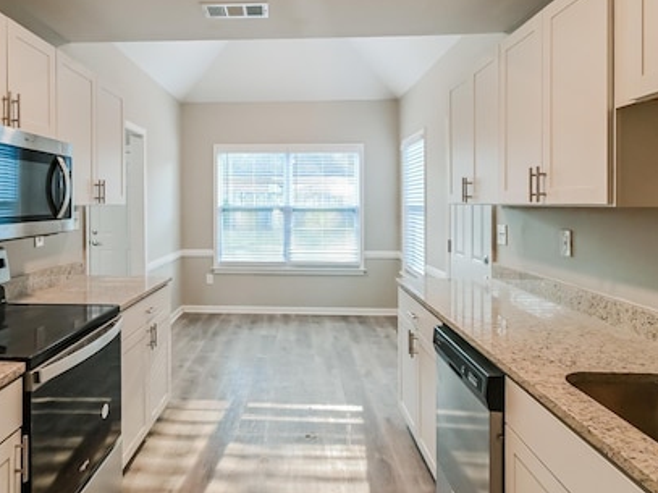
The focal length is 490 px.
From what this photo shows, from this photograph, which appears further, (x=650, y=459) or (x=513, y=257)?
(x=513, y=257)

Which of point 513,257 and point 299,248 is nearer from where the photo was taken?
point 513,257

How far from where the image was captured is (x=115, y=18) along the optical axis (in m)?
2.56

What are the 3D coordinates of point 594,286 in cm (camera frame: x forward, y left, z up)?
(228, -109, -16)

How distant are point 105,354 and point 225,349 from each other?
2727 millimetres

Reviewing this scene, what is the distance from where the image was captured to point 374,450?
2883 mm

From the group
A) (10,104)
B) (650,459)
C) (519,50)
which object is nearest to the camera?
(650,459)

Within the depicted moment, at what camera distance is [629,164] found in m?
1.67

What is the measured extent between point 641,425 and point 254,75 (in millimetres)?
5166

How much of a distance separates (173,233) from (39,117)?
3.71 metres

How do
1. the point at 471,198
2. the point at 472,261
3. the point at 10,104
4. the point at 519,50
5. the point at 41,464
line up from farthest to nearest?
1. the point at 472,261
2. the point at 471,198
3. the point at 519,50
4. the point at 10,104
5. the point at 41,464

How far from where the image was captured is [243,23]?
274 cm

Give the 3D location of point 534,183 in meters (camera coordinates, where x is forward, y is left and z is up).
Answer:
(2.11, -0.80, 0.26)

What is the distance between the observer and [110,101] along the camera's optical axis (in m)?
2.90

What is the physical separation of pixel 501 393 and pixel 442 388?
560 mm

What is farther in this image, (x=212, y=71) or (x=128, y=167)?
(x=212, y=71)

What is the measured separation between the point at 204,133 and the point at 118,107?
304 cm

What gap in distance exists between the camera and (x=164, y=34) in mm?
2855

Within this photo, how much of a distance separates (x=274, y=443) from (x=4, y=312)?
1637 mm

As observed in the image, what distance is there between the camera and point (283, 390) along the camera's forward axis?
370 centimetres

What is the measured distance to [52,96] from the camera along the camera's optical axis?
7.16 ft

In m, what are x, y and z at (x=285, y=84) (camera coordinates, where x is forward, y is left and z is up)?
(5.86, 0.54, 1.96)

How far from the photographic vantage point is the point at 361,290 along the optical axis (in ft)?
20.7
